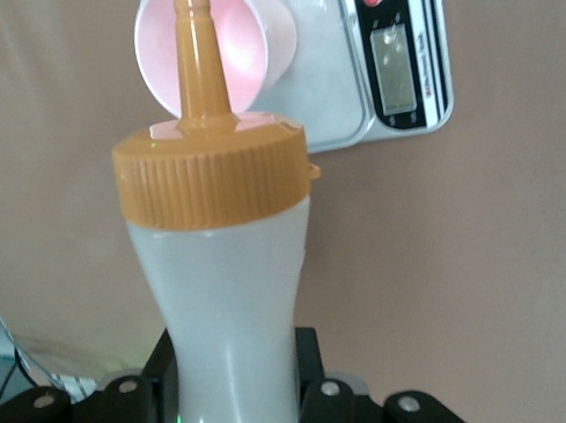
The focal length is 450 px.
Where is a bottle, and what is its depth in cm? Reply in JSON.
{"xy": [214, 182], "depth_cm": 9.1}
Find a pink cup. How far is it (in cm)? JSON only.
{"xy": [255, 26], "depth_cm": 21.4}
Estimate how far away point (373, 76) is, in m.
0.301
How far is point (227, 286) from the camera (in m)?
0.101
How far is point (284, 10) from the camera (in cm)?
27.3
